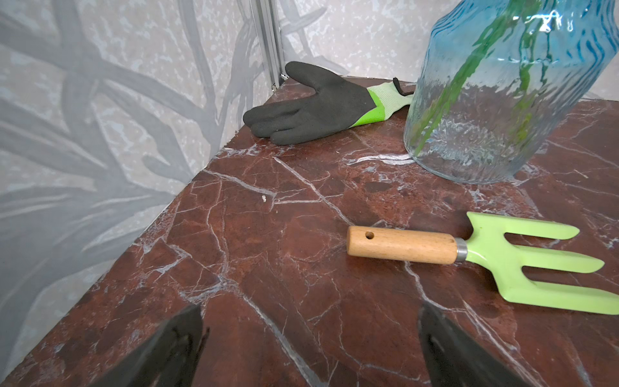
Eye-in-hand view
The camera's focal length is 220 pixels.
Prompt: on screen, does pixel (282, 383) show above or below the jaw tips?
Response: below

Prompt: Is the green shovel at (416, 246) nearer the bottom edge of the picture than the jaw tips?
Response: no

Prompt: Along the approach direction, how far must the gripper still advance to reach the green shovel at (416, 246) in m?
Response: ~0.07 m

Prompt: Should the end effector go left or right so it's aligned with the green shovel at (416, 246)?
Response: right

